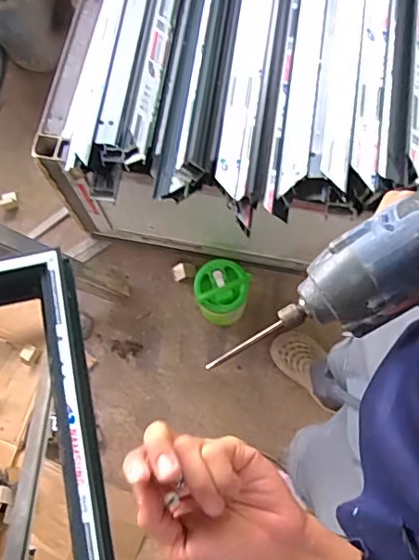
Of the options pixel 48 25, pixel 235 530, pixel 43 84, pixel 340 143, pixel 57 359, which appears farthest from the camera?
pixel 43 84

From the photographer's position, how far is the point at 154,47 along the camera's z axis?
1013mm

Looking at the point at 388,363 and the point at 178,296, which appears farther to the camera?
the point at 178,296

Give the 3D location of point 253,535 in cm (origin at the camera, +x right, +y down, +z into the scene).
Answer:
(3.0, 17.3, 34.6)

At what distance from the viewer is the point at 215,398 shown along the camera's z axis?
143.3cm

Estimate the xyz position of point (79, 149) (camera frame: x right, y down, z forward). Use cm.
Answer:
(-26.0, -25.7, 102.8)

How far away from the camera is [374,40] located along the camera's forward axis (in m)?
0.987

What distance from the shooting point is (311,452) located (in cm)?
74.6

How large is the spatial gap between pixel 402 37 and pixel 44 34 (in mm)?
976

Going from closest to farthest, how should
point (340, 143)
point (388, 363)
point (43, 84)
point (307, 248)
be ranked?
point (388, 363) < point (340, 143) < point (307, 248) < point (43, 84)

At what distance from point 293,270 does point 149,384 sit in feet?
1.681

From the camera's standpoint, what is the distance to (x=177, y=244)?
1.443 m

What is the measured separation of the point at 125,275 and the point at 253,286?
37.6cm

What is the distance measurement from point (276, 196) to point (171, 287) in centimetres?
60.0

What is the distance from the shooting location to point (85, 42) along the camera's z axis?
1171 millimetres

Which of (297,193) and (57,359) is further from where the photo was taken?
(297,193)

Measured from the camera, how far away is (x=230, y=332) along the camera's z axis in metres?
1.449

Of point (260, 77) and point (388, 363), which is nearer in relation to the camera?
point (388, 363)

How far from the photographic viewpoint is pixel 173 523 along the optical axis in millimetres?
346

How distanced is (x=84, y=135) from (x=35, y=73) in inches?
30.61

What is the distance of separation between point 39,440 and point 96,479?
0.370 meters

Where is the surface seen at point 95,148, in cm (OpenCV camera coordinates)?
(-22.5, -25.7, 101.6)

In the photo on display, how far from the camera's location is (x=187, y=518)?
1.153 feet
